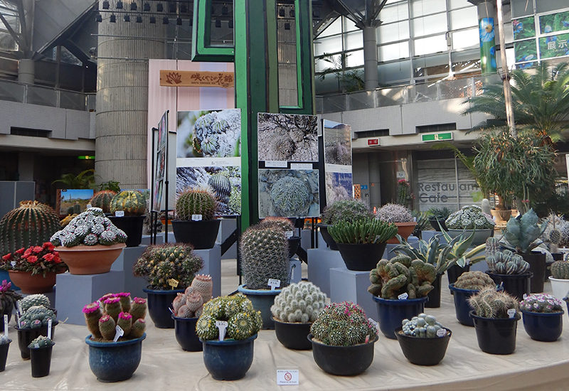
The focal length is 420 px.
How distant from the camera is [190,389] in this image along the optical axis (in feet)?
7.25

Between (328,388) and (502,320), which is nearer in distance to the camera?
(328,388)

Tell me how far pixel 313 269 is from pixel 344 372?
2.24 m

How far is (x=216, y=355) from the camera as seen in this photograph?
2.29 metres

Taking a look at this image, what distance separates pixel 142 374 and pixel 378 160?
16780 mm

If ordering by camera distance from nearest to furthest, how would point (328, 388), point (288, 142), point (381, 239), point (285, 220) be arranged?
point (328, 388), point (381, 239), point (285, 220), point (288, 142)

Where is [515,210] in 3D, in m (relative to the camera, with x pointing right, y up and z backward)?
(6.77, -0.43, -12.43)

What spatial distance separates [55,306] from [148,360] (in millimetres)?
1651

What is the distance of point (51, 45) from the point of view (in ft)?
56.9

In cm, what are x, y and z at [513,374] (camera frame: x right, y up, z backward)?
(124, -97, -230)

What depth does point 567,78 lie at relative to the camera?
11.9 metres

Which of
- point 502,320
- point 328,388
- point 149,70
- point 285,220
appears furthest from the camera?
point 149,70

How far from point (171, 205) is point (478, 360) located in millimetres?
3943

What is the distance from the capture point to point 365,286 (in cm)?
337

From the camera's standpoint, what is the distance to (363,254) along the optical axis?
339 centimetres

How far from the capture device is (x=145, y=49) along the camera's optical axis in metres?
14.2

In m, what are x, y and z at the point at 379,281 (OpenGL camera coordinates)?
(0.68, -0.61, -3.04)

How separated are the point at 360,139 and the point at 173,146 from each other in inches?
459

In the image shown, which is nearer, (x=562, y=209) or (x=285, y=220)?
(x=285, y=220)

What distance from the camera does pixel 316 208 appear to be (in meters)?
5.22

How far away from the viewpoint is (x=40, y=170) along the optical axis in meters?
17.9

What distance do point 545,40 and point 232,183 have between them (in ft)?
51.1

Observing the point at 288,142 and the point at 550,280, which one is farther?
the point at 288,142
